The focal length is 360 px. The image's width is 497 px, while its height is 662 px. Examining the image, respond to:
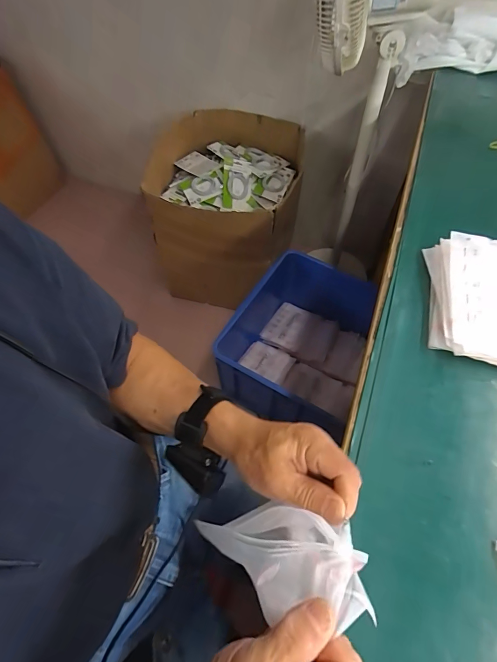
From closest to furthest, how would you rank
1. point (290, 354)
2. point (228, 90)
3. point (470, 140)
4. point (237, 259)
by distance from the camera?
point (470, 140), point (237, 259), point (290, 354), point (228, 90)

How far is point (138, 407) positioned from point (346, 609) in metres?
0.261

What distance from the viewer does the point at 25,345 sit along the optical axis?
0.242 meters

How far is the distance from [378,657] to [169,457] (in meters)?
0.255

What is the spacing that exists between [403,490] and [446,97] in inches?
39.47

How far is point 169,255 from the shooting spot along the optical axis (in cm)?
126.0

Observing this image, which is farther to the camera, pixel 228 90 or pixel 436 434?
pixel 228 90

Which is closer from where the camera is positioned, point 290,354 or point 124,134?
point 290,354

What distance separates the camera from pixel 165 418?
15.09 inches

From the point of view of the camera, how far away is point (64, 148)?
1.714m

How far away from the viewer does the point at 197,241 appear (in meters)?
1.106

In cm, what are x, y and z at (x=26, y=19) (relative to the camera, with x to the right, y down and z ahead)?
(-82.0, -115.2, 131.4)

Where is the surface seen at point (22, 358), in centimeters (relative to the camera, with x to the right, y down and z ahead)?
(-15.2, 1.9, 23.9)

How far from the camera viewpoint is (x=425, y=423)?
406 millimetres

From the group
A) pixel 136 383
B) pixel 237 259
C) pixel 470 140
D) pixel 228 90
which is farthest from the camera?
pixel 228 90

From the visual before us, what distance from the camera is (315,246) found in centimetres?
159.1

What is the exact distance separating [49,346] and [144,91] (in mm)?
1476

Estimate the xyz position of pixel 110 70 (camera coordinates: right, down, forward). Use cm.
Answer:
(-53.8, -101.2, 138.1)

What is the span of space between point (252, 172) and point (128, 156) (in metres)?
0.757

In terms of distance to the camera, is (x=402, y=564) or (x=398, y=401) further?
(x=398, y=401)

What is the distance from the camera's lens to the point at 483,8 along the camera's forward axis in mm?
933

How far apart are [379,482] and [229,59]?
1541mm

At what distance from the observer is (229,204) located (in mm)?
1209
